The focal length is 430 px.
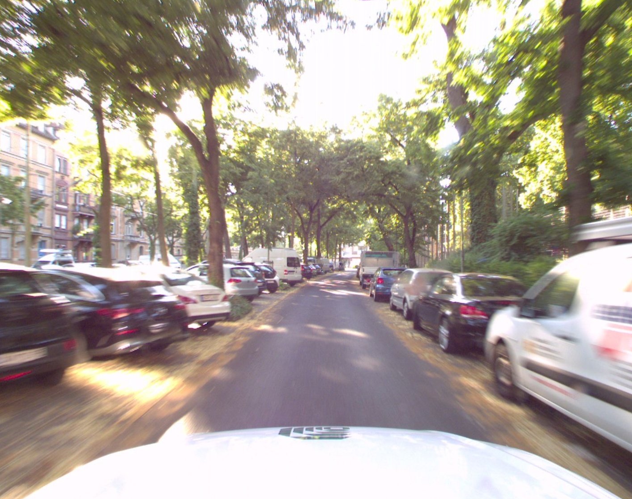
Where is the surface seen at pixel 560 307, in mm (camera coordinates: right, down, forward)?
(2410, 565, 4315)

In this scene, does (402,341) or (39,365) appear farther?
(402,341)

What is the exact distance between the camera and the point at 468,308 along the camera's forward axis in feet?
22.9

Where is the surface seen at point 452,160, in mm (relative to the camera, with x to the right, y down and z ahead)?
(4095, -2638, 13211)

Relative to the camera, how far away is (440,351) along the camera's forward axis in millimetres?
7709

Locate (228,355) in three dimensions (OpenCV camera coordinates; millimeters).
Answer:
(-1540, 1823, 7501)

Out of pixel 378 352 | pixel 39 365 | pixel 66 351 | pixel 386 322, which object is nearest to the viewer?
pixel 39 365

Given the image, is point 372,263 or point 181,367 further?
point 372,263

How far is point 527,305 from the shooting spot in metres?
4.69

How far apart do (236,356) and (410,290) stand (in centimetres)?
619

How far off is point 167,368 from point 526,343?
4910 millimetres

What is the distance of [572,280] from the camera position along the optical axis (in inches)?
156

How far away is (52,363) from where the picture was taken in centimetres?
473

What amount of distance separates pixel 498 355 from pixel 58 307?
17.1 feet

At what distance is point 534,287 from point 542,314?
333 millimetres

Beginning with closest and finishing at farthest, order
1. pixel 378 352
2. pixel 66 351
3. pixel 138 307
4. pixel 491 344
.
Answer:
pixel 66 351, pixel 491 344, pixel 138 307, pixel 378 352

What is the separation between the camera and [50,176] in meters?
50.6

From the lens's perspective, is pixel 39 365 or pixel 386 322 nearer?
pixel 39 365

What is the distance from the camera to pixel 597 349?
3421mm

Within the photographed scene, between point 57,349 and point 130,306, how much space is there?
1524 millimetres

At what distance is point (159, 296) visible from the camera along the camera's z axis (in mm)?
6903

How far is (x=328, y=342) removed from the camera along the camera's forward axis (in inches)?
340

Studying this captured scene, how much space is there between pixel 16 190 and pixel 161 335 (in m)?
28.7
